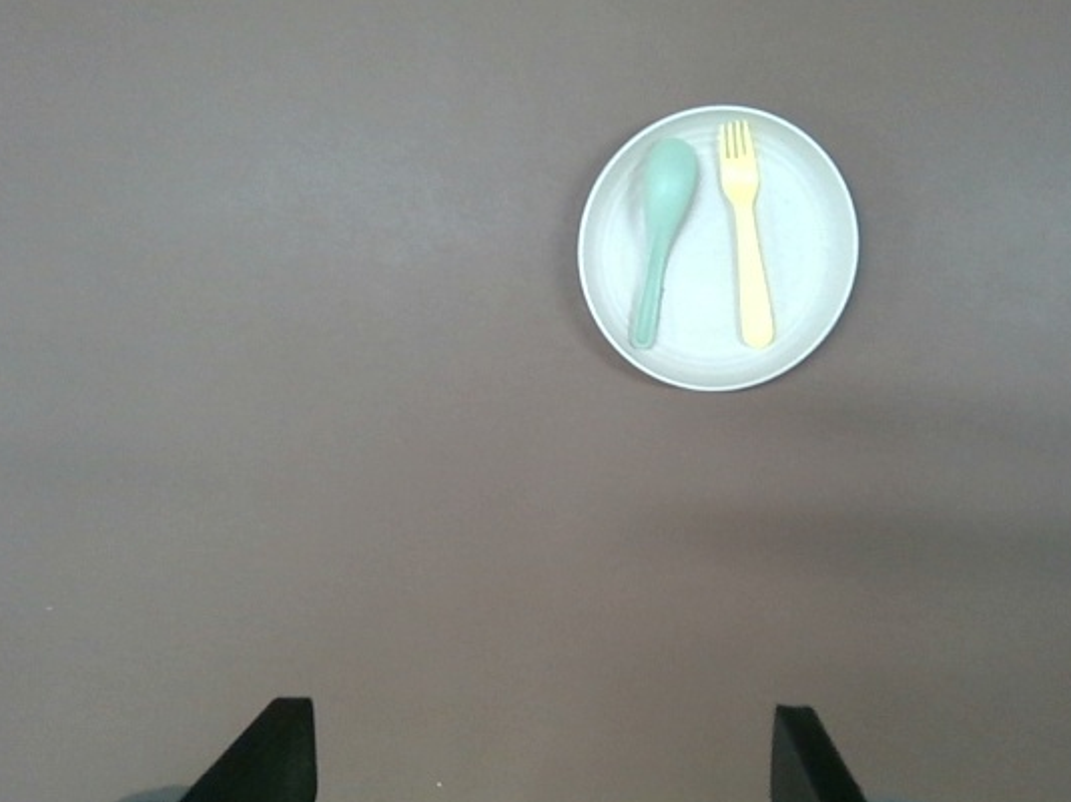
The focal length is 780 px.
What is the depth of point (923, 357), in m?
0.589
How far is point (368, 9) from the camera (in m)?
0.555
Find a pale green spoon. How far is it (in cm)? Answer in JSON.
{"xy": [670, 177], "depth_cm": 54.8}
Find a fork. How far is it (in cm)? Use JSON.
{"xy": [737, 157], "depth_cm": 55.8}
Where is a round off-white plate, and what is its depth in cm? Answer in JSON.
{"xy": [809, 231], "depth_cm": 57.1}
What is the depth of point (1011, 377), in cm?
58.8
